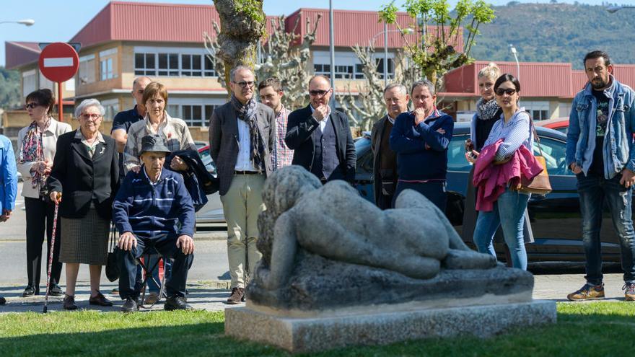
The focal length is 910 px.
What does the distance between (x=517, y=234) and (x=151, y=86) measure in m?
3.78

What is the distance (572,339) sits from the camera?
547 centimetres

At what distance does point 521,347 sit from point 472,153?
11.6ft

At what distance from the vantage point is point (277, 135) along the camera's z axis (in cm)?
927

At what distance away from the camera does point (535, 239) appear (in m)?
9.95

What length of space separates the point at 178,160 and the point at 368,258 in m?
3.74

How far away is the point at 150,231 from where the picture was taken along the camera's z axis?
829 centimetres

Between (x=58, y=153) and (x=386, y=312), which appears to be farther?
(x=58, y=153)

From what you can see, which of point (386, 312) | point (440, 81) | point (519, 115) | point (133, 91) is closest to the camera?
point (386, 312)

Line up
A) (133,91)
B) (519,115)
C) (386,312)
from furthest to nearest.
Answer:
1. (133,91)
2. (519,115)
3. (386,312)

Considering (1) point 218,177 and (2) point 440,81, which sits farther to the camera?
(2) point 440,81

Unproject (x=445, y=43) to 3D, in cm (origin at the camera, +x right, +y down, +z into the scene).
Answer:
(319, -336, 2258)

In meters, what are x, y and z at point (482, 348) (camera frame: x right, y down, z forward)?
(0.95, 0.98, 5.25)

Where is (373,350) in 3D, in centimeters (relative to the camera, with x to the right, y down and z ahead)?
(32, 98, 518)

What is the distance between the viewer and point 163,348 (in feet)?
18.7

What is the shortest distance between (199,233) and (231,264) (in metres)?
8.15

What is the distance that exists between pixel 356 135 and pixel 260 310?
34802 mm

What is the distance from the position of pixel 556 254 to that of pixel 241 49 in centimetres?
444

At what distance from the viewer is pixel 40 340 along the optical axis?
21.5 feet

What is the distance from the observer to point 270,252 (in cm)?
585

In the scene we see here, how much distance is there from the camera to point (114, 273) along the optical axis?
335 inches

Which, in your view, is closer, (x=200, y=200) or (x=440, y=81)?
(x=200, y=200)

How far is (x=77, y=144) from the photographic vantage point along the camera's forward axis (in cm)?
896
